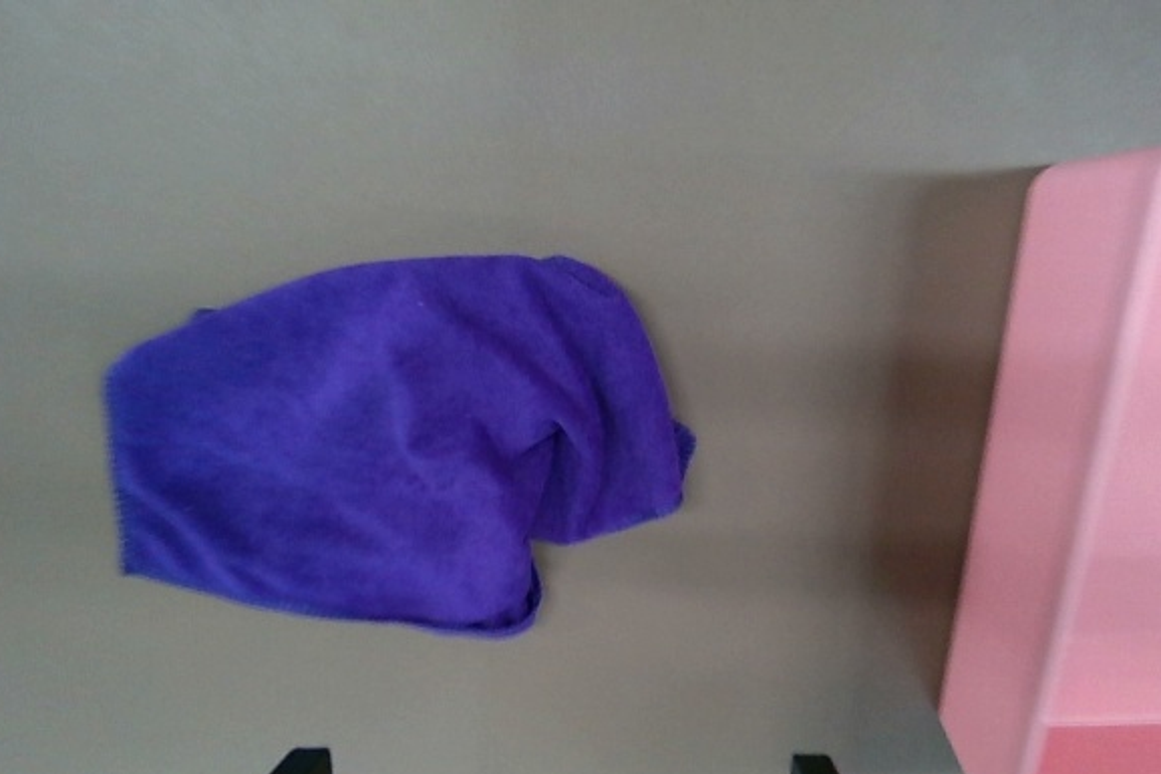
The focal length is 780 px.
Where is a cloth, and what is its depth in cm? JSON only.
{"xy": [349, 443], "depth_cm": 37.3}
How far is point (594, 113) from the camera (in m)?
0.328
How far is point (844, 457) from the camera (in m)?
0.388
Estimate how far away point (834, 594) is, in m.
0.417
